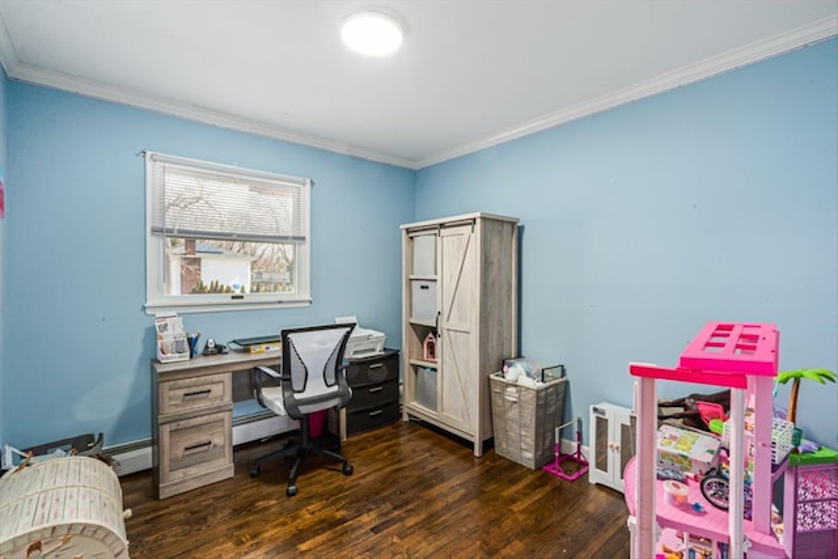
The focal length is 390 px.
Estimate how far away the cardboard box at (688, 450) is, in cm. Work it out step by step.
Opposite edges: (655, 446), (720, 446)
Actual span ≈ 21.9 cm
Span in the image = 720 - 655 = 65 px
Depth = focal length × actual span / span in the image = 390 × 21.9 / 65 = 131.4 cm
